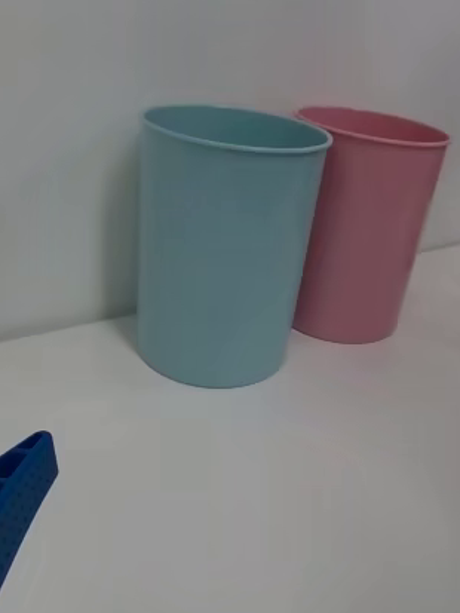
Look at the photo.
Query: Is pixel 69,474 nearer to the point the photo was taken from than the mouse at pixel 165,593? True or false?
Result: I can't answer that: there isn't a mouse in the photo.
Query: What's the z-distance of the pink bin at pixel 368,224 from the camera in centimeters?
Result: The distance between the camera and the pink bin at pixel 368,224 comes out to 55.4 cm.
